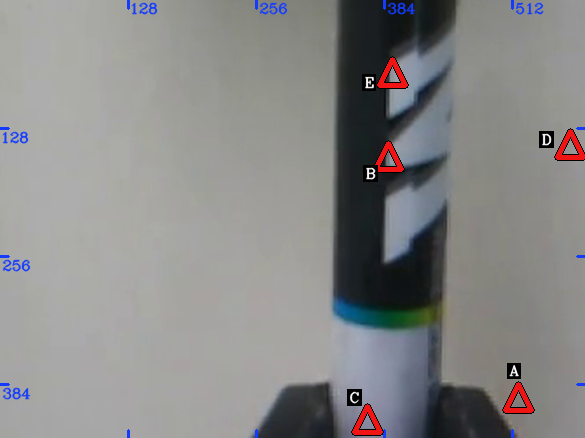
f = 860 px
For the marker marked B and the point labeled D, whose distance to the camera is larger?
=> That's the point labeled D.
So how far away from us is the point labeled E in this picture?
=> Maybe 0.091 metres.
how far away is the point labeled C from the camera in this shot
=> The point labeled C sits about 0.100 metres away.
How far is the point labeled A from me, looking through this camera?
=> 0.151 metres or so.
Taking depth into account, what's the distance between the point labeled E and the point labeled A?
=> Roughly 0.083 metres in a straight line.
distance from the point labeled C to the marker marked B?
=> They're about 0.031 metres apart.
